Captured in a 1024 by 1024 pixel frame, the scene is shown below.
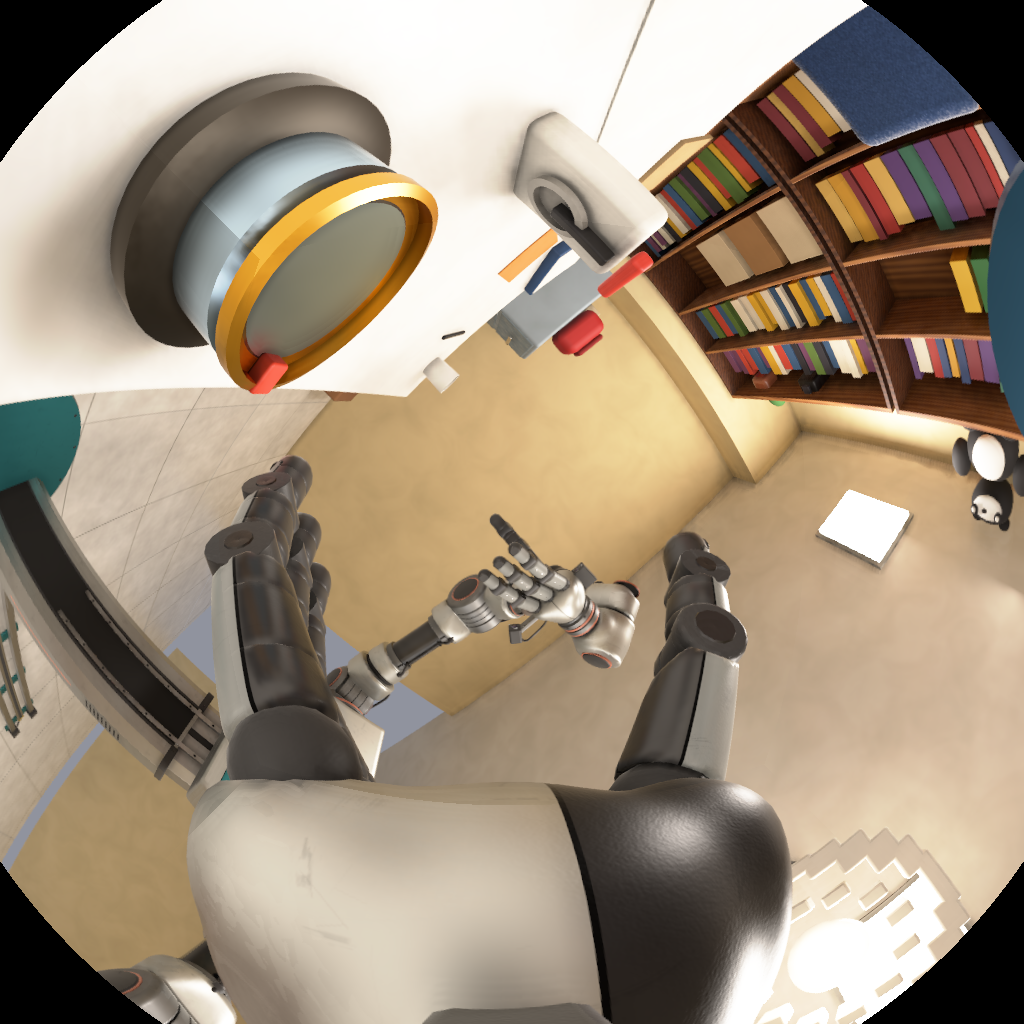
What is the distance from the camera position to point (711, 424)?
3.104m

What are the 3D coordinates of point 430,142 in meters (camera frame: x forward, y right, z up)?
(0.157, -0.054, 0.245)

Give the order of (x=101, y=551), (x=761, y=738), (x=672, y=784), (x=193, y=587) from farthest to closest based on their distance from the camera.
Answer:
(x=193, y=587), (x=761, y=738), (x=101, y=551), (x=672, y=784)

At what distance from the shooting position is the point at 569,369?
3021mm

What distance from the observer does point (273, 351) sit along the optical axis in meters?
0.135

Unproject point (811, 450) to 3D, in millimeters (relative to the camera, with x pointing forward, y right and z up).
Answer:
(2730, 2856, 586)

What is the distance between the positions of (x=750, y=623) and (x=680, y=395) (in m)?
2.133

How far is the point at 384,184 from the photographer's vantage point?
0.085m

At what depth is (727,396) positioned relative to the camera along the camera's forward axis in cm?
283.0

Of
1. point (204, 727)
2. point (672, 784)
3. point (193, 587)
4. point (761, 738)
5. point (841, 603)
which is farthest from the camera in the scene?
point (193, 587)

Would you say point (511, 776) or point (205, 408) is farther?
point (511, 776)

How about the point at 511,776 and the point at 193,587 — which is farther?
the point at 193,587

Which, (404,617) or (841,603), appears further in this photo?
(404,617)

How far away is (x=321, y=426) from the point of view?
2.934 m

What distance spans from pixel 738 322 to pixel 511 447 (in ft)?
6.991

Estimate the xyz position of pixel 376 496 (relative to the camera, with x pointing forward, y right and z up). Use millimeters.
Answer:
(3164, -1201, 137)

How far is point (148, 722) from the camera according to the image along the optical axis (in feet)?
1.194

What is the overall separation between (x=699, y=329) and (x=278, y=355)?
130.30 inches

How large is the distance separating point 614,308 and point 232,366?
11.303 ft

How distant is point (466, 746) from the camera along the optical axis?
3.359m

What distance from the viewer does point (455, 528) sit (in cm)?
332.1

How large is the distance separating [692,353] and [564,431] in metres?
1.325

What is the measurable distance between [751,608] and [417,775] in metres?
3.834
